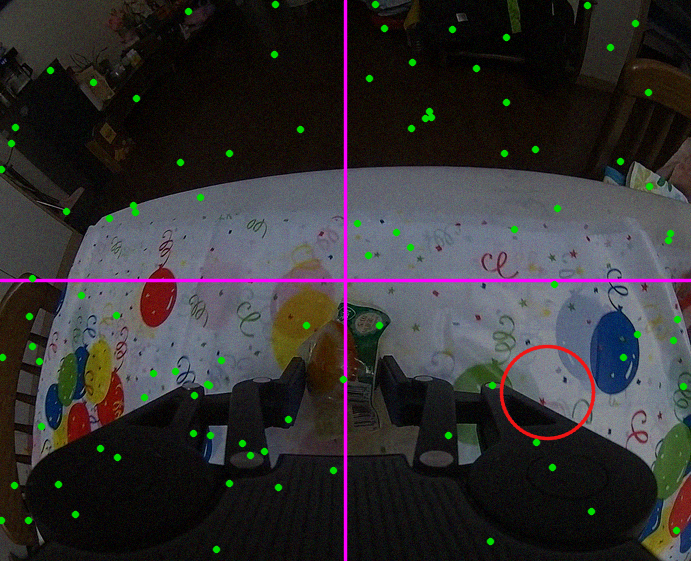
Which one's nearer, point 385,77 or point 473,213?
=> point 473,213
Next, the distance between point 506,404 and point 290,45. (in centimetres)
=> 234 centimetres
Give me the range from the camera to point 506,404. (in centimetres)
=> 8 centimetres
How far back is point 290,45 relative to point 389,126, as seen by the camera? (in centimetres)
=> 50 centimetres
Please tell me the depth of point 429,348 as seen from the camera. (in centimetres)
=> 17 centimetres
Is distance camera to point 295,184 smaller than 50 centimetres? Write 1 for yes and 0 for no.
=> 1
